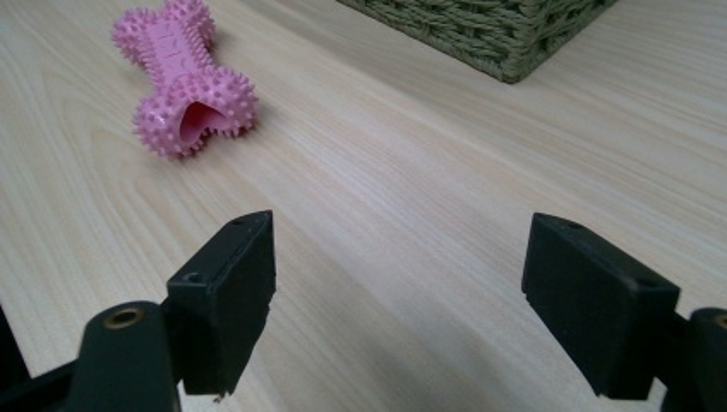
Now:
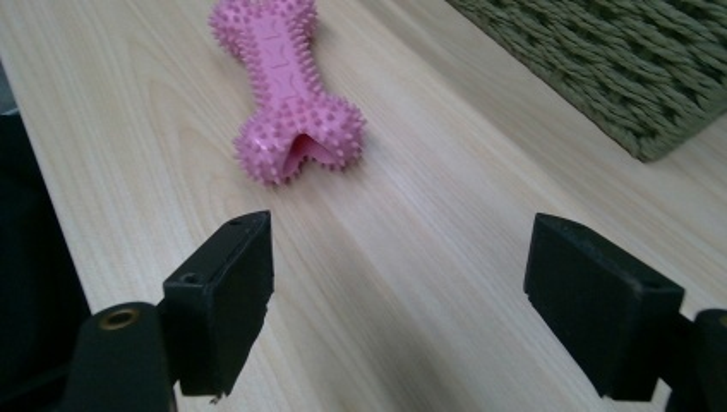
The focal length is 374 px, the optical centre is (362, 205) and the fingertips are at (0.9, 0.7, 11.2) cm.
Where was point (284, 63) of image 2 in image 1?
[176, 52]
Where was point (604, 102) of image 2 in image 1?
[464, 39]
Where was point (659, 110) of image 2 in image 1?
[502, 31]
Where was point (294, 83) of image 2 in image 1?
[185, 64]
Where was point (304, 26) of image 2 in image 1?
[199, 28]
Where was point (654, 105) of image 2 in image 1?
[497, 28]
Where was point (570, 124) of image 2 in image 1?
[444, 67]
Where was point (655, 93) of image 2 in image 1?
[494, 17]
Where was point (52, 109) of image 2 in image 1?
out of view
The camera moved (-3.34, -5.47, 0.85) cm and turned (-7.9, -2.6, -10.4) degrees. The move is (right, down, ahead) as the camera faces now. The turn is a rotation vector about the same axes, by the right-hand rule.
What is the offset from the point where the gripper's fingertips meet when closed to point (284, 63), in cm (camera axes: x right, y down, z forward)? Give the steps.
Match in image 1: (176, 52)
Lens distortion: small
Without the rotation = (176, 52) rotated by (7.9, 2.6, 10.4) degrees = (220, -40)
Shift in y = -40 - 63 = -103 px
Pixels from centre = -40 - 205 = -245 px
Depth = (focal length × move down - pixels from centre × move ahead) / shift = (374 × (-5.47) - (-245) × 0.85) / (-103) = (-2045.78 - (-208.25)) / (-103) = -1837.53 / (-103) = 17.8 cm
Right of the camera = (x - centre x) × depth / focal length = (284 - 362) × 17.8 / 374 = -3.7 cm
Down from the camera = (y - centre y) × depth / focal length = (63 - 205) × 17.8 / 374 = -6.8 cm
Offset = (right, down, depth) - fingertips = (-3.7, -6.8, 17.8) - (0.9, 0.7, 11.2) = (-4.6, -7.5, 6.6) cm
Between the fingers? no
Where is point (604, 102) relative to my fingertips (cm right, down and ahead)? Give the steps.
Match in image 1: (464, 39)
Lens distortion: small
Without the rotation = (464, 39) rotated by (7.9, 2.6, 10.4) degrees = (527, -5)
Shift in y = -5 - 102 = -107 px
Pixels from centre = -5 - 205 = -210 px
Depth = (focal length × move down - pixels from centre × move ahead) / shift = (374 × (-5.47) - (-210) × 0.85) / (-107) = (-2045.78 - (-178.5)) / (-107) = -1867.28 / (-107) = 17.5 cm
Right of the camera = (x - centre x) × depth / focal length = (604 - 362) × 17.5 / 374 = 11.3 cm
Down from the camera = (y - centre y) × depth / focal length = (102 - 205) × 17.5 / 374 = -4.8 cm
Offset = (right, down, depth) - fingertips = (11.3, -4.8, 17.5) - (0.9, 0.7, 11.2) = (10.4, -5.5, 6.3) cm
Between the fingers? no
